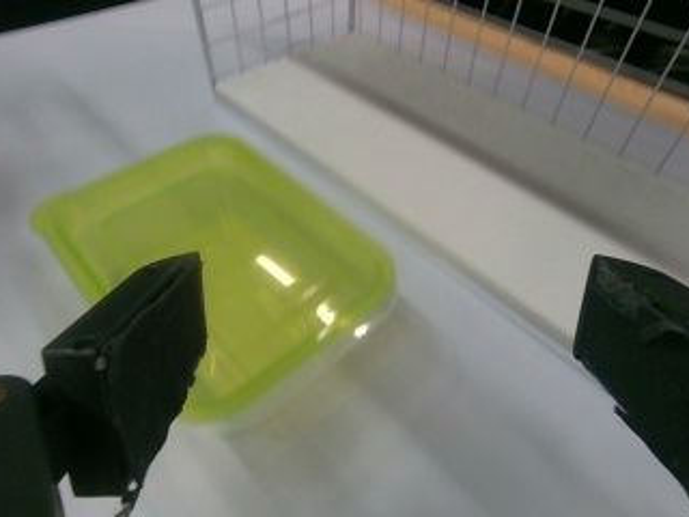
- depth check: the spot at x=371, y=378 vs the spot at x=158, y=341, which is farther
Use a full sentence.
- Measured from the camera, the farther of the spot at x=371, y=378 and the spot at x=158, y=341 is the spot at x=371, y=378.
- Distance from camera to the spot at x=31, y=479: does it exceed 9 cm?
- no
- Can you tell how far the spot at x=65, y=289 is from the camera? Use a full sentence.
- The estimated depth of the spot at x=65, y=289 from the camera is 25 cm.
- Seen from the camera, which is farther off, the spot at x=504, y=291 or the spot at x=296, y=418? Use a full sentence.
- In this photo, of the spot at x=504, y=291 and the spot at x=296, y=418, the more distant one is the spot at x=504, y=291.
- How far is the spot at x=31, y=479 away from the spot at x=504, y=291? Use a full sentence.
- Taking depth into account, the spot at x=31, y=479 and the spot at x=504, y=291 are 23 cm apart.
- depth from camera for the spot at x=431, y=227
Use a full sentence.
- From the viewpoint of this photo, the spot at x=431, y=227 is 27 cm away.
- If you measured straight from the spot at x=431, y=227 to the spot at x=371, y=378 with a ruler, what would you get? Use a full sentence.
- From the spot at x=431, y=227 to the spot at x=371, y=378 it is 10 cm.
